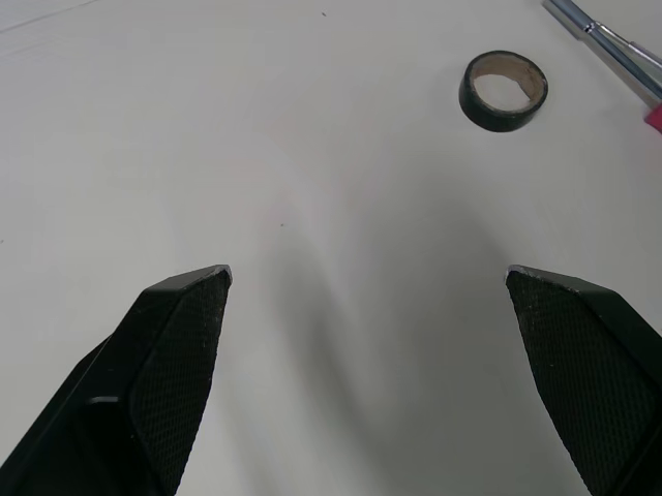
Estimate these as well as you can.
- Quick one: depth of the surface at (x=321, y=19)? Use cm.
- 23.1 cm
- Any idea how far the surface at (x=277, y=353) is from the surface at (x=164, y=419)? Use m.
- 0.102 m
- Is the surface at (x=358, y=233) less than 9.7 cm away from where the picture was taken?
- No
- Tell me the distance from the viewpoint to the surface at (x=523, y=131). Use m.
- 0.197 m
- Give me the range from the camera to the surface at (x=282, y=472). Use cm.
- 14.7 cm
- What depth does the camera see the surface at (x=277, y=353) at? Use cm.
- 16.5 cm
